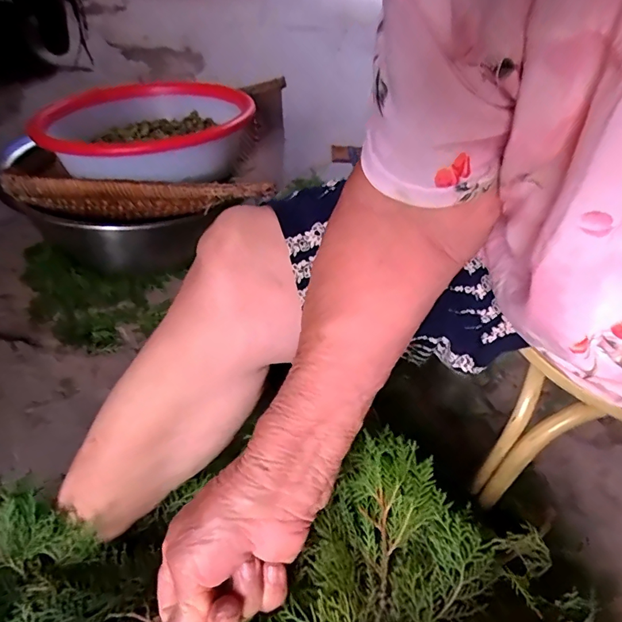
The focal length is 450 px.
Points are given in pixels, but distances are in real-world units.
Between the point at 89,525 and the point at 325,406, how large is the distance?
24.6cm

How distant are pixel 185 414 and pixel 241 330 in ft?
0.288

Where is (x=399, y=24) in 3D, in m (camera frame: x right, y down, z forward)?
(0.039, -0.127, 0.200)

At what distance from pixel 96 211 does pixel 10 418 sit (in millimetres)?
319

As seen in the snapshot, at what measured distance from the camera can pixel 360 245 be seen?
272 mm

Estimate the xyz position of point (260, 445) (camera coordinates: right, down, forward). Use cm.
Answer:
(-2.9, 7.7, 25.7)

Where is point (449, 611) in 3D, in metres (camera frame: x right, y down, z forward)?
(0.086, 0.187, 0.281)

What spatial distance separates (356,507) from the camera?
33.5cm

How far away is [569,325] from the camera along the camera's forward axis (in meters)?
0.238

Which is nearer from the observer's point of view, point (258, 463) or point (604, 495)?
point (258, 463)

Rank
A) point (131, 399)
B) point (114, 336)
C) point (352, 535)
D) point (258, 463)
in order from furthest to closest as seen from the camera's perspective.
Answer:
point (114, 336)
point (131, 399)
point (352, 535)
point (258, 463)

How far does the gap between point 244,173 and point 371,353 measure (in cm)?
64.4

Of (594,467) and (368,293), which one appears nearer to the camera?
(368,293)

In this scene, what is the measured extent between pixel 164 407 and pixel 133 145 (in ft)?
1.412

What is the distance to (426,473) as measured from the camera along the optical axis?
331 millimetres

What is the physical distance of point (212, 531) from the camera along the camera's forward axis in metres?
0.248

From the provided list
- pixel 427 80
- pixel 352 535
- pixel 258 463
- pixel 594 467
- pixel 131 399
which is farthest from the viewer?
pixel 594 467

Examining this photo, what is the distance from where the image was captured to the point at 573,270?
21.3 cm

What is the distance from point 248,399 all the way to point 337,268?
6.15 inches

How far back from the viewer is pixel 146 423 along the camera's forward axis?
1.170 ft

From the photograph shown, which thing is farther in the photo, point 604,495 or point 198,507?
point 604,495

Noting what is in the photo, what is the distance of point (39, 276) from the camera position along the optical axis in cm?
77.6

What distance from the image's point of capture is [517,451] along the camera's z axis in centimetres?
41.4
